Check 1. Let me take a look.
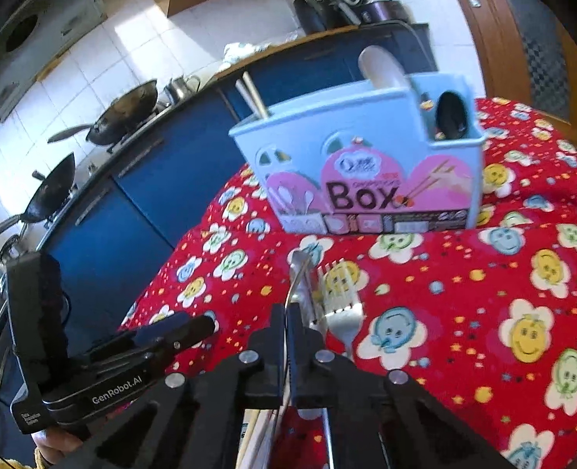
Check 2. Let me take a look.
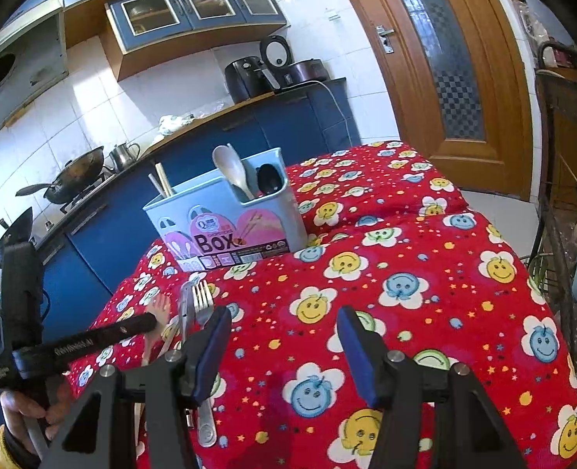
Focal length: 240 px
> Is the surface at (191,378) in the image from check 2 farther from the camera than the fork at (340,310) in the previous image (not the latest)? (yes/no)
No
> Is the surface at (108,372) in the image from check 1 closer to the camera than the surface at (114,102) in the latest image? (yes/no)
Yes
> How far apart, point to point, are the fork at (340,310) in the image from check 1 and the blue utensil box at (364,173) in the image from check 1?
92 mm
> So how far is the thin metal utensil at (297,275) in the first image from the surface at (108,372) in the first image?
151 mm
